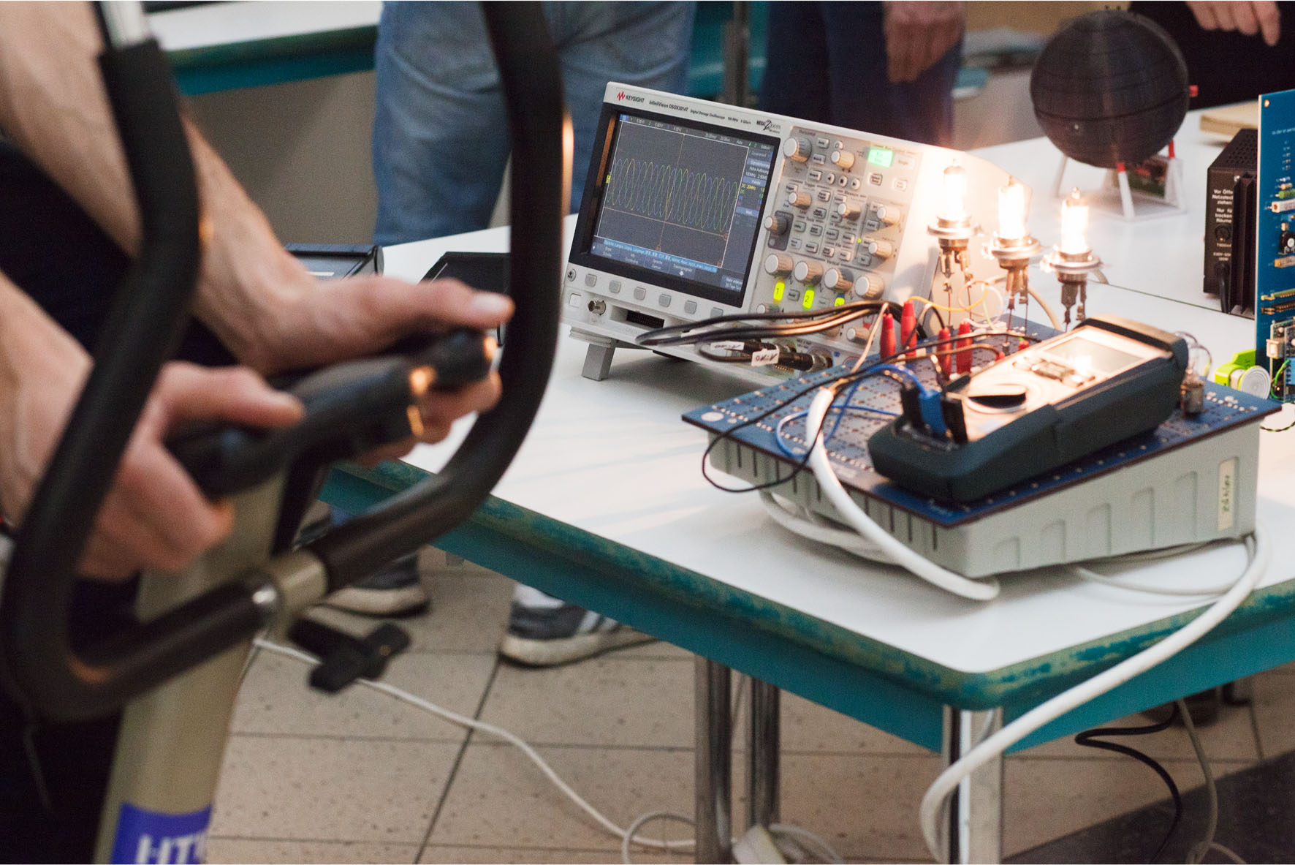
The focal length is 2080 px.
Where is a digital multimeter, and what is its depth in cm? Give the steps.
Location: (1039, 409)
Endpoints: (883, 474), (1187, 347)
Apparent size = sqrt((1187 - 883)**2 + (474 - 347)**2) = 329 px
True size ~ 22.0 cm
Distance = focal length * true size / apparent size = 2080 * 22.0 / 329 = 139.1 cm
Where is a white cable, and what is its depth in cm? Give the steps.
Location: (491, 730)
Endpoints: (258, 637), (689, 847)
Apparent size = sqrt((689 - 258)**2 + (847 - 637)**2) = 479 px
True size ~ 59.3 cm
Distance = focal length * true size / apparent size = 2080 * 59.3 / 479 = 257.5 cm
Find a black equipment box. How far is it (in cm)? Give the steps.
Location: (1232, 223)
Endpoints: (1226, 311), (1238, 131)
Apparent size = sqrt((1238 - 1226)**2 + (311 - 131)**2) = 180 px
True size ~ 16.9 cm
Distance = focal length * true size / apparent size = 2080 * 16.9 / 180 = 195.3 cm
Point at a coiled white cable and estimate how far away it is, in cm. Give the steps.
Location: (870, 526)
Endpoints: (806, 414), (971, 599)
Apparent size = sqrt((971 - 806)**2 + (599 - 414)**2) = 248 px
True size ~ 16.4 cm
Distance = focal length * true size / apparent size = 2080 * 16.4 / 248 = 137.5 cm
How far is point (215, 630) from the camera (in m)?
0.990
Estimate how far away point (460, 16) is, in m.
2.520
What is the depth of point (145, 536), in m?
0.993
